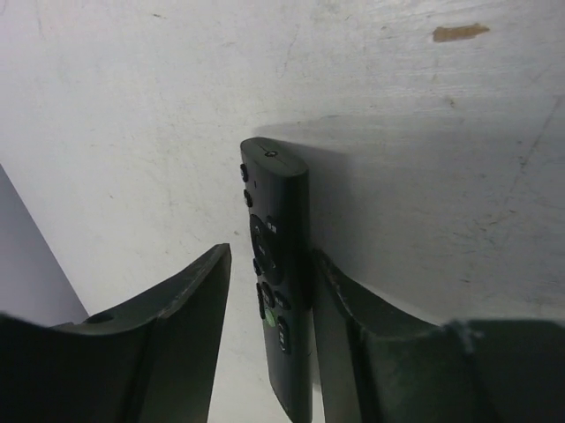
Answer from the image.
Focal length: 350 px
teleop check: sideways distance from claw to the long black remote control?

Right by 3 mm.

